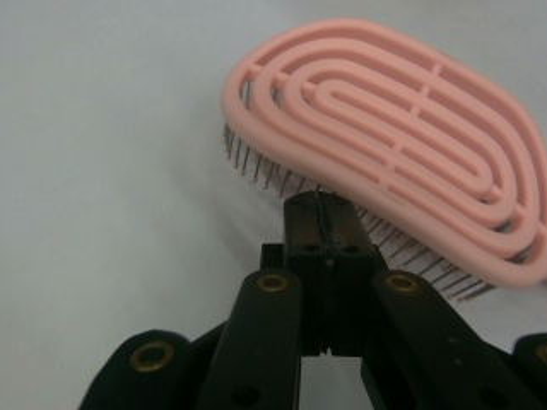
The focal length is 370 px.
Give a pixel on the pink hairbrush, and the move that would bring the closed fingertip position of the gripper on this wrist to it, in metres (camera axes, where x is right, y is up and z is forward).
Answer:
(402, 128), offset (0.024, 0.026, -0.015)

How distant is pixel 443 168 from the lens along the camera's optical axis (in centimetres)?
9.4

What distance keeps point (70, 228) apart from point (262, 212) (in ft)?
0.205

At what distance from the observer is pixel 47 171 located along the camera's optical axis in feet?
0.414

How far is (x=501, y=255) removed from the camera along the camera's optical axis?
0.290 ft

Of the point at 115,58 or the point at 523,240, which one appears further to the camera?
the point at 115,58

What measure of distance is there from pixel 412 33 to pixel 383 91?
100mm

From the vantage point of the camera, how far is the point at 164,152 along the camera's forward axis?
0.135 meters

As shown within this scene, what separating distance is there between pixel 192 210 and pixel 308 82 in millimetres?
58

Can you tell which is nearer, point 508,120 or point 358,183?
point 358,183

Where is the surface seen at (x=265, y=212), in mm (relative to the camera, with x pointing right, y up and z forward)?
(-3, -3, 130)

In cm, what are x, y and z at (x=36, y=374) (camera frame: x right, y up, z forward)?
(-6.5, -4.7, 10.3)

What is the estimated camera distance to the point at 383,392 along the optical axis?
66 millimetres

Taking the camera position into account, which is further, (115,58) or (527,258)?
(115,58)

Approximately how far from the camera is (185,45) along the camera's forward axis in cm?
15.7

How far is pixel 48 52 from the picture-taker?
14.6 centimetres

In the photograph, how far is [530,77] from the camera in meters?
0.179

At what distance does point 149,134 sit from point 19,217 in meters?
0.050
